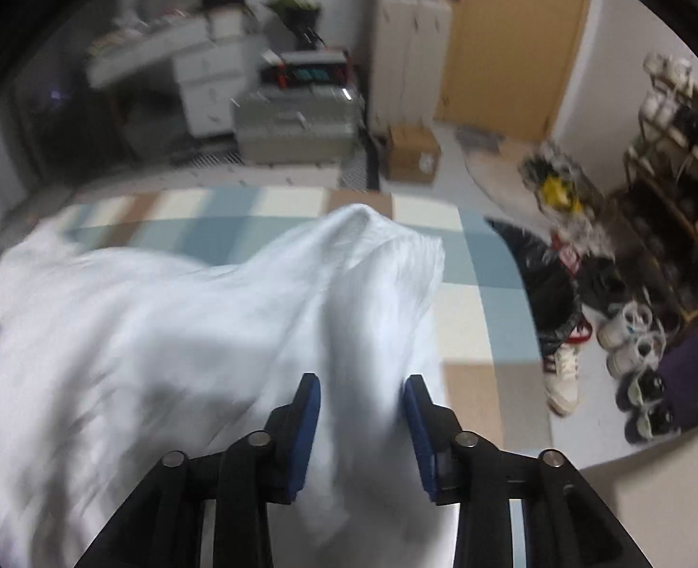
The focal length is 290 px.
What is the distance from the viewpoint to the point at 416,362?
5.34 inches

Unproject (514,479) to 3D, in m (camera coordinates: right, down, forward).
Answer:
(0.044, 0.051, 0.056)

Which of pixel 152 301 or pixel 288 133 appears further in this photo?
pixel 288 133

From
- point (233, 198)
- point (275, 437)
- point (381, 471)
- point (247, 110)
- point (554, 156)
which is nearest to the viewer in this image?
point (275, 437)

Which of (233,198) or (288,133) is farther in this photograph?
(288,133)

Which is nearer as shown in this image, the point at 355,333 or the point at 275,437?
the point at 275,437

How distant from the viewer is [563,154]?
1138 millimetres

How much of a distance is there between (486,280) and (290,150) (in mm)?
1022

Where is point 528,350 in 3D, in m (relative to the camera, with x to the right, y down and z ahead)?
(0.121, 0.043, 0.169)

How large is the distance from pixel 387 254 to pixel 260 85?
113.3 centimetres

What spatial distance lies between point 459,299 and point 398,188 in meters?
0.879

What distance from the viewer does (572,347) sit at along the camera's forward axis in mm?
508

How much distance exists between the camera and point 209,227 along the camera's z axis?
0.228 m

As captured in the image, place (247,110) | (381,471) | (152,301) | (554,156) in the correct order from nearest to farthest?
(381,471) → (152,301) → (247,110) → (554,156)

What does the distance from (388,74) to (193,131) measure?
89.8 cm

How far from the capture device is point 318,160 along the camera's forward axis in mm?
1068

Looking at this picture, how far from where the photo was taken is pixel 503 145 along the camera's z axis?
52.76 inches

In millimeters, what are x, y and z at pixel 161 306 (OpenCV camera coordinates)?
(-106, 11, 142)

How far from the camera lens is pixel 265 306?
0.493ft

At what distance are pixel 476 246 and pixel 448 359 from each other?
107mm

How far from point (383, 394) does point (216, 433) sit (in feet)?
0.268

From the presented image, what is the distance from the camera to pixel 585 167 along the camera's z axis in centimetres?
113.6

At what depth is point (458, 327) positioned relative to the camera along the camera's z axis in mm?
177
